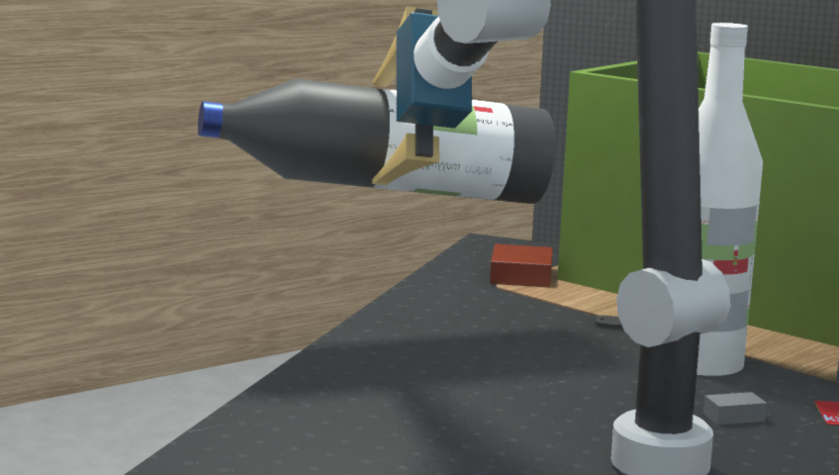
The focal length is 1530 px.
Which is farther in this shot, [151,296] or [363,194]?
[363,194]

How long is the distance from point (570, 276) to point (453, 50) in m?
0.518

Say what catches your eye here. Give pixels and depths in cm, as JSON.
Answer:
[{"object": "box", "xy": [521, 265], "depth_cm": 157.3}, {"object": "key", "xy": [608, 322], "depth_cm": 145.6}]

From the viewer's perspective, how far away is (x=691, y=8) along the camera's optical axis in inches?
41.38

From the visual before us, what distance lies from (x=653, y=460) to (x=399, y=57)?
375mm

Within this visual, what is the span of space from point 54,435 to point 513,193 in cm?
246.4

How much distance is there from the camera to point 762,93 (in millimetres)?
1694

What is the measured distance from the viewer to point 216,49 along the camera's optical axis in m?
3.891

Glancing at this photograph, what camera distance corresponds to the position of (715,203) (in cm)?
129.5

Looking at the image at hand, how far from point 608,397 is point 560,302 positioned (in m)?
0.266

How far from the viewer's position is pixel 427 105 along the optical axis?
46.31 inches

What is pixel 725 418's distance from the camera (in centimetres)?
121.8

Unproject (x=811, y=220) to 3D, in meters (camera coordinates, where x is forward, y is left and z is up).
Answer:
(1.414, -0.364, 0.016)

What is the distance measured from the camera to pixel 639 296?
42.53 inches

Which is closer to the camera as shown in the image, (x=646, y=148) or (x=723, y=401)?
(x=646, y=148)

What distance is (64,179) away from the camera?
3.721m

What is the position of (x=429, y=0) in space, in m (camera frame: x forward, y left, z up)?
(4.260, -0.029, 0.662)

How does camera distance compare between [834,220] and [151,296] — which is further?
[151,296]
